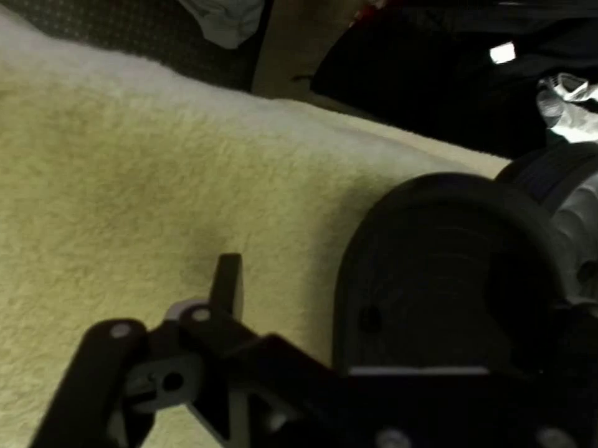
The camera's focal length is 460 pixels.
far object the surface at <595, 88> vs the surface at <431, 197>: surface at <595, 88>
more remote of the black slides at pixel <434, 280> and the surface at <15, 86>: black slides at pixel <434, 280>
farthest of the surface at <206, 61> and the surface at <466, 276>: surface at <206, 61>
